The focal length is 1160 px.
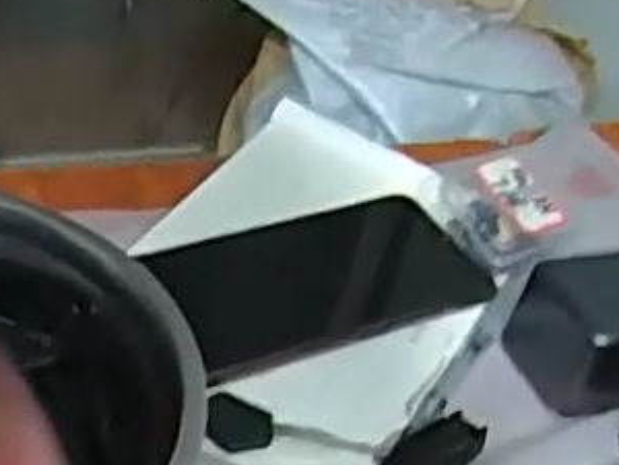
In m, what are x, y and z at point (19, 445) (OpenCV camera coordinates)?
(-0.056, 0.041, 0.219)

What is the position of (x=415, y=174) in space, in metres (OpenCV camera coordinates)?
(0.052, -0.028, 0.579)

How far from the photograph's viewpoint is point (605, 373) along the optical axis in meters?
0.491

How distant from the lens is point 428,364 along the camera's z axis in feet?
1.628

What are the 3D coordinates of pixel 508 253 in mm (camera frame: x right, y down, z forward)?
(93, 10, 554)

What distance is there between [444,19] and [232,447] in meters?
0.743

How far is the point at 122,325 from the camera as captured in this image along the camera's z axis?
1.391 feet

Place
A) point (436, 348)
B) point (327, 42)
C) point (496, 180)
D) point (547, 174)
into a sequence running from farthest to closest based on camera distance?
point (327, 42) > point (547, 174) > point (496, 180) > point (436, 348)

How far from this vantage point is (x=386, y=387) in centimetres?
47.8

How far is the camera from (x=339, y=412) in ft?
1.509

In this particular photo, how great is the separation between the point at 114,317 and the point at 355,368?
0.110 m

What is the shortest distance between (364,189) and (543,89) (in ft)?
2.125

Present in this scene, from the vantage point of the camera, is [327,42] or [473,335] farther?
[327,42]

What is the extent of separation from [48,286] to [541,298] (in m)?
0.210

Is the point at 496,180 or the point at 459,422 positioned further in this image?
the point at 496,180

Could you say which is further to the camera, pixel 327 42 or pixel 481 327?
pixel 327 42

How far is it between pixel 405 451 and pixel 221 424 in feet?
0.239

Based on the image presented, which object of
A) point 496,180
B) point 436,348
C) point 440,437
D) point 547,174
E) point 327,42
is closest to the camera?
point 440,437

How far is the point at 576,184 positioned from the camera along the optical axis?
0.625 meters

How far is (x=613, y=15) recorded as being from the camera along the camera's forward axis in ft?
4.778

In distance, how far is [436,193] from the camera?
569mm

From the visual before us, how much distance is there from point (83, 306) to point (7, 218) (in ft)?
0.154

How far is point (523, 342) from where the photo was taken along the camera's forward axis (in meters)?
0.512
